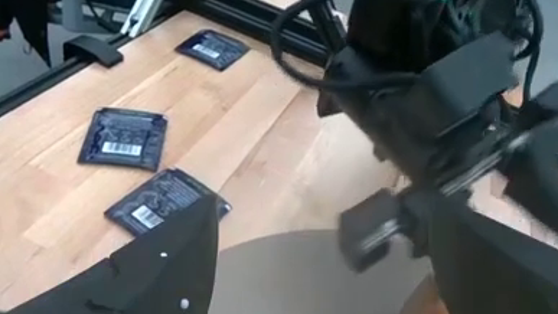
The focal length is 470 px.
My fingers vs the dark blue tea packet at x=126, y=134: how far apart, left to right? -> Left by 15.1 centimeters
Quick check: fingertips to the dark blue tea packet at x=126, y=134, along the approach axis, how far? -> About 29.3 centimeters
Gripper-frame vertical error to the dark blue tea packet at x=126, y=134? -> Down by 8.6 centimeters
